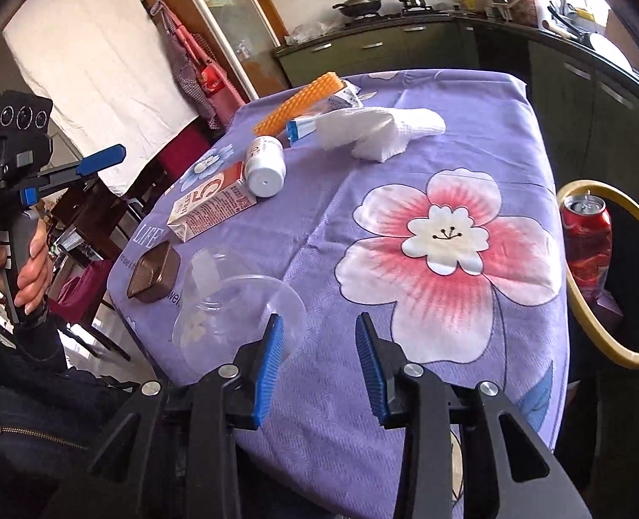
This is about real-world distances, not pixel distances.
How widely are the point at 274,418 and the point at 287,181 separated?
23.9 centimetres

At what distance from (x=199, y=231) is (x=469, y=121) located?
354 mm

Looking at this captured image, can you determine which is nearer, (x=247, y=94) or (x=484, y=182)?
(x=484, y=182)

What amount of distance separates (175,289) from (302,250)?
0.149 metres

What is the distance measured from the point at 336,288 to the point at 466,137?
217mm

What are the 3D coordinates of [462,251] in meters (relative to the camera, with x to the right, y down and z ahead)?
(0.096, -0.006, 0.155)

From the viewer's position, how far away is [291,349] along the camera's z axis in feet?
0.526

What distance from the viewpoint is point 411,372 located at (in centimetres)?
7.4

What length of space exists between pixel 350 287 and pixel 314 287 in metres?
0.027

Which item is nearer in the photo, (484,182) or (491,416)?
(491,416)

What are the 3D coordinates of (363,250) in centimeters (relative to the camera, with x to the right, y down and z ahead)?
(3.2, -0.7, 18.7)

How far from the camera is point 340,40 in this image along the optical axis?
4.079 feet

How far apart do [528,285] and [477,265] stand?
3.9cm

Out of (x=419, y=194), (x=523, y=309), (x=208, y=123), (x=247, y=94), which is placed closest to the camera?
(x=523, y=309)

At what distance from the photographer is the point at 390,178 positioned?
225 millimetres

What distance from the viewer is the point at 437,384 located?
68mm

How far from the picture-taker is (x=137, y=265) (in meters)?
0.258

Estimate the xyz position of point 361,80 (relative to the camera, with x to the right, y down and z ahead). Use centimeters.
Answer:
(8.1, -33.4, 39.6)

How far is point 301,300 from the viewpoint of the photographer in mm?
180

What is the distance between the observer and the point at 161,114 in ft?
3.087

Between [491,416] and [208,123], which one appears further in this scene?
[208,123]

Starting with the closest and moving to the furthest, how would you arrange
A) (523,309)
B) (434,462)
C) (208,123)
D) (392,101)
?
(434,462), (523,309), (392,101), (208,123)

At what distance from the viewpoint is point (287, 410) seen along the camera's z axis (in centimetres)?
13.5
